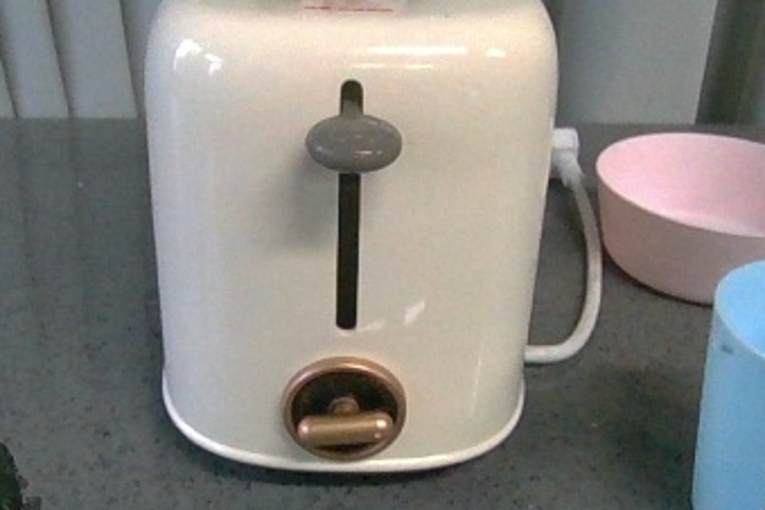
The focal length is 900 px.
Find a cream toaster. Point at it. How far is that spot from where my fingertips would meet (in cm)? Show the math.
Where the fingertips would meet: at (380, 457), depth ≈ 10.2 cm
Cream toaster: at (350, 132), depth ≈ 22.0 cm
Ahead = object depth - fingertip depth = 22.0 - 10.2 = 11.8 cm
Right of the fingertips ≈ 0.3 cm
Down from the fingertips ≈ -5.5 cm
Straight-line distance = √(ahead² + right² + down²) = √(11.8² + 0.3² + (-5.5)²) = 13.0 cm
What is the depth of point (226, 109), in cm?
23.9
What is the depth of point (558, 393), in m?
0.35
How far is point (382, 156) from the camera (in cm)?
21.9
